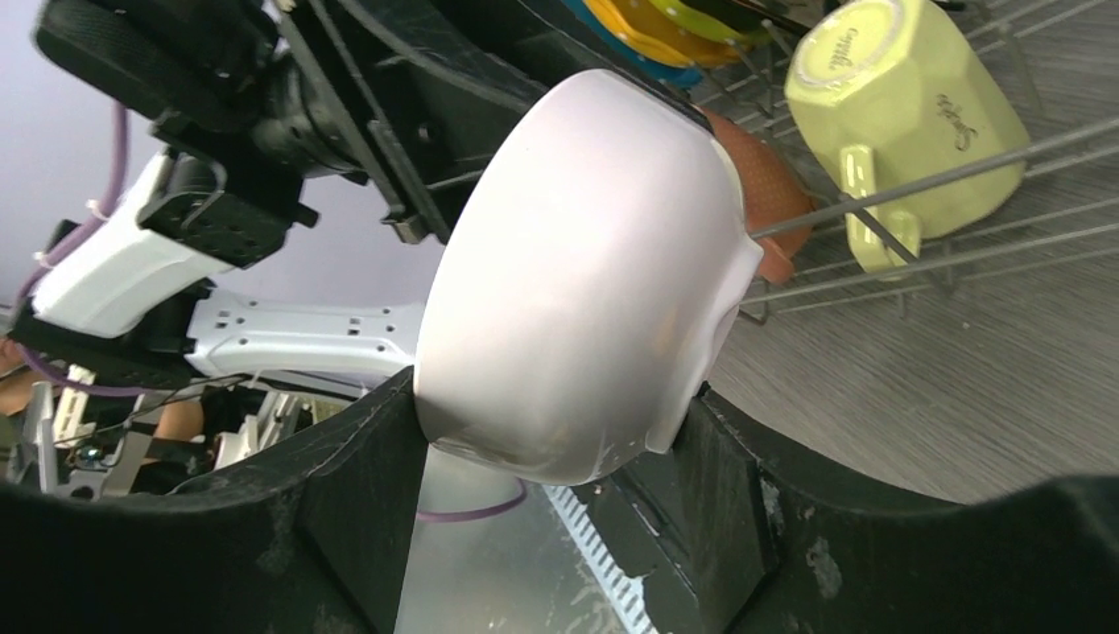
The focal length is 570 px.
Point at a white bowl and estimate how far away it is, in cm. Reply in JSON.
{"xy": [599, 263], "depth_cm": 11.0}
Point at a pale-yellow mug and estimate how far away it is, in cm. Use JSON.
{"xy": [899, 106], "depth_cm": 24.9}
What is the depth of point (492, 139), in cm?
18.2
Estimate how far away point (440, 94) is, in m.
0.179
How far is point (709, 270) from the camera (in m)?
0.121
